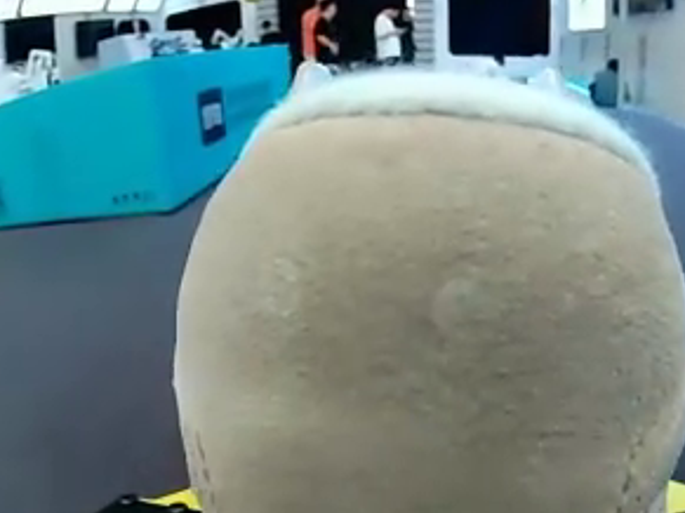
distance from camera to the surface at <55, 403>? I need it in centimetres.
20.0
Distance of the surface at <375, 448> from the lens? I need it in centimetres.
4.9
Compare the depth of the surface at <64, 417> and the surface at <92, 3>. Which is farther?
surface at <92, 3>
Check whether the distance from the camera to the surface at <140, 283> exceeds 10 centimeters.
yes
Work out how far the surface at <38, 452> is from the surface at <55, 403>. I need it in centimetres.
3.3
